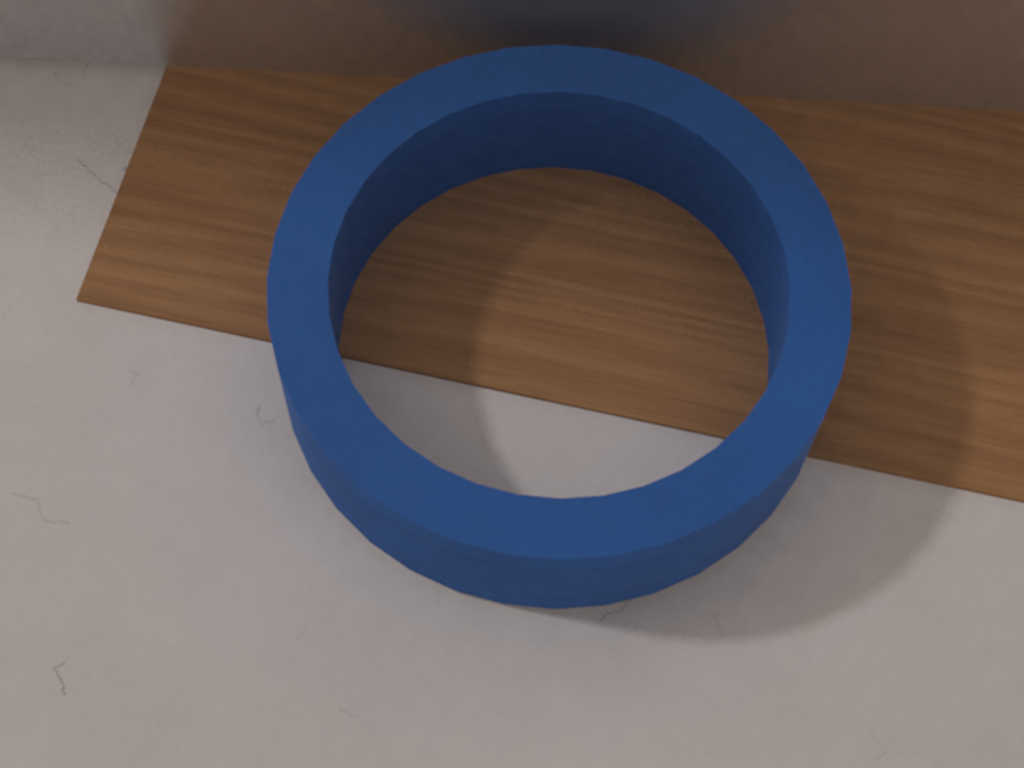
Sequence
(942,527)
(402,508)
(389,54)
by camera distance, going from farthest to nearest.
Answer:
(389,54) → (942,527) → (402,508)

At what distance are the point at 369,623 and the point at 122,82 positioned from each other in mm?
119

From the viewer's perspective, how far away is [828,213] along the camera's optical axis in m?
0.286

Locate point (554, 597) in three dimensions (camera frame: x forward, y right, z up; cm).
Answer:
(27.5, 0.7, -3.4)

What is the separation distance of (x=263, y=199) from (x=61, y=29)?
0.165 feet

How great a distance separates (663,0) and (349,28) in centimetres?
5.8

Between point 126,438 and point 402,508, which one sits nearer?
point 402,508

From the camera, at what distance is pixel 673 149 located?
11.84 inches

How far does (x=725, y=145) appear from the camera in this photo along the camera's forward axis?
292 mm

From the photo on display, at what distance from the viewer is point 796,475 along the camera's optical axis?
28.7cm

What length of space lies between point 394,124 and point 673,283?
2.28 inches

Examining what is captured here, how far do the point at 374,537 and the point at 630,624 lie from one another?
0.045 meters

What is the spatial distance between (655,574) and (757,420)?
3.0 cm

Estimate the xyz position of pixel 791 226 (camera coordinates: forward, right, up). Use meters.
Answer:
(0.285, 0.047, 0.026)

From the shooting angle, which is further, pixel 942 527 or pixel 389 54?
pixel 389 54

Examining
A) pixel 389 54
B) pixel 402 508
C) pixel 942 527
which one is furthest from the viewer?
pixel 389 54

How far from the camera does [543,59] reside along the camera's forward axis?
0.981ft

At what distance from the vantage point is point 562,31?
1.019ft

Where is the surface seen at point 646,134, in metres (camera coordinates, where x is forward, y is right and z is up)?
(0.301, 0.024, 0.044)

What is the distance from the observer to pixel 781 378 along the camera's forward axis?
273 mm

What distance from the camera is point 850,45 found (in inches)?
12.19

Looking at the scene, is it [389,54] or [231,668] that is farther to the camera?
[389,54]

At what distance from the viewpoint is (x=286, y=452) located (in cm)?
29.3
